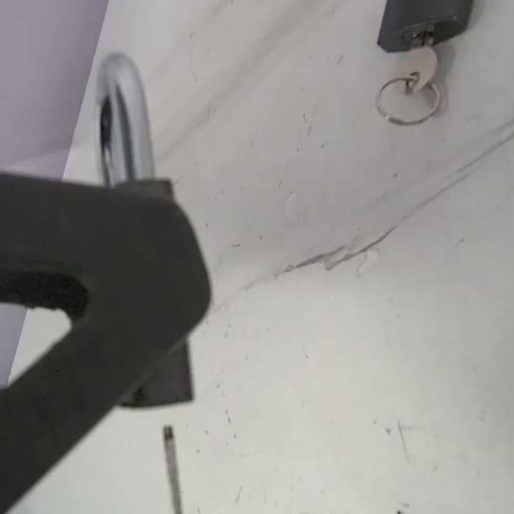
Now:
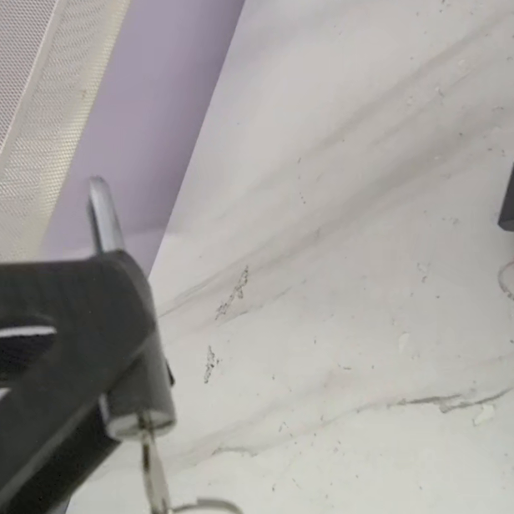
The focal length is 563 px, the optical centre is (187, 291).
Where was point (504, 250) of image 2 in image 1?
[386, 74]
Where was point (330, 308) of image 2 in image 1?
[220, 185]
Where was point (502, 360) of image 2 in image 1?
[386, 199]
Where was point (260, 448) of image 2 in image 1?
hidden
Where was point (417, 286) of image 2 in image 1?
[302, 139]
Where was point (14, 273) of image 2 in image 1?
moved
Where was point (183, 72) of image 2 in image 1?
out of view
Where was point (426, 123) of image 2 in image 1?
out of view
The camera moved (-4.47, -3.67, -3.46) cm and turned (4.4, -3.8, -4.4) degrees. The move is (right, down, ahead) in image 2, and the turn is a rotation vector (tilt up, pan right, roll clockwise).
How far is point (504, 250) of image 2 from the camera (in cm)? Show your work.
In image 1: (386, 74)
Lens distortion: small, but non-square pixels can throw off triangulation
Depth by eye: about 25.1 cm
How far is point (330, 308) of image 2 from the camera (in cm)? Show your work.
In image 1: (220, 185)
Lens distortion: small, but non-square pixels can throw off triangulation
Depth by eye: about 33.6 cm
